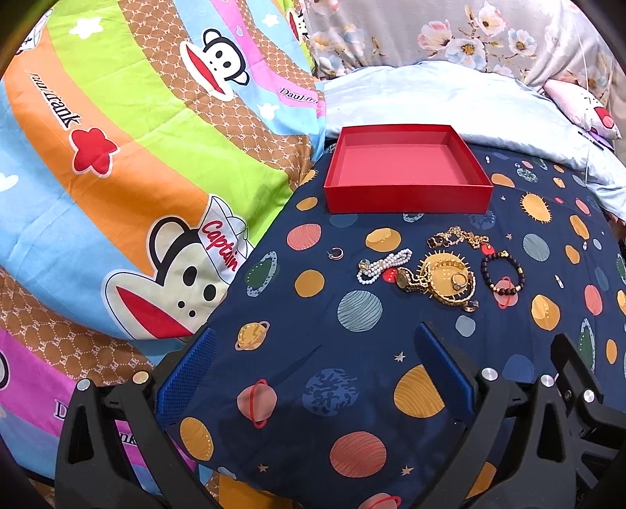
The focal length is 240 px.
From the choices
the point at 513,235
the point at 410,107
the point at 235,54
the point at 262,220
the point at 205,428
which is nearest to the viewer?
the point at 205,428

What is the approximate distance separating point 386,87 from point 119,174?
0.870m

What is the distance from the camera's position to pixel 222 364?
9.19 inches

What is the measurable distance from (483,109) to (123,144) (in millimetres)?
844

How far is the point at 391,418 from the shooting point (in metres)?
0.165

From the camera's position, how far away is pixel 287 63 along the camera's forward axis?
59.2cm

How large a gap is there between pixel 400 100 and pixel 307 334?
0.673 metres

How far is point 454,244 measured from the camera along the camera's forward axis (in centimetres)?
27.0

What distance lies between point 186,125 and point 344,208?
28.6cm

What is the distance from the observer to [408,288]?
241mm

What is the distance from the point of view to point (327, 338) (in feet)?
0.765

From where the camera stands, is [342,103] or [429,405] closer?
[429,405]

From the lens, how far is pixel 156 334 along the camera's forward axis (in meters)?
0.230

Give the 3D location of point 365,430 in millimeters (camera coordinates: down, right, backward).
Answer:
(152, 45, -164)

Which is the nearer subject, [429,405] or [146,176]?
[429,405]

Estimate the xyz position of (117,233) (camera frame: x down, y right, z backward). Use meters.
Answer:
(-0.023, -0.225, -0.209)

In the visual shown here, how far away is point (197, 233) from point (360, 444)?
0.983 ft

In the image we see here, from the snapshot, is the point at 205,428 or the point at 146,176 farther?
the point at 146,176

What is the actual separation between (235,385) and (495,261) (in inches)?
13.13

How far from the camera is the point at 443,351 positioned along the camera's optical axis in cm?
8.0

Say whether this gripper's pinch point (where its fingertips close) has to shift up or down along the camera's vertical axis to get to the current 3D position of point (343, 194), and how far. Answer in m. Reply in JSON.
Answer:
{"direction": "up", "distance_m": 0.117}

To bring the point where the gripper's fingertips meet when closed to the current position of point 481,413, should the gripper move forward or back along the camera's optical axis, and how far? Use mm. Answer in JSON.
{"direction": "back", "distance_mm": 86}

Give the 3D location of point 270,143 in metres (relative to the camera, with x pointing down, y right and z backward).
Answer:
(-0.225, -0.086, -0.449)

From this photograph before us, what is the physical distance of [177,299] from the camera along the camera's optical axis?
261 millimetres

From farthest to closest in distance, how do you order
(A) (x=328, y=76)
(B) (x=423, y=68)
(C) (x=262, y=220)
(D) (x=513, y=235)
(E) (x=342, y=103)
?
(A) (x=328, y=76)
(B) (x=423, y=68)
(E) (x=342, y=103)
(C) (x=262, y=220)
(D) (x=513, y=235)

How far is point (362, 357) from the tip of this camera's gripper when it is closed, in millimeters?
114

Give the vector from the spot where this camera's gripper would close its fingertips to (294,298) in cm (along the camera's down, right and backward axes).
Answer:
(1.5, -2.2, -14.2)
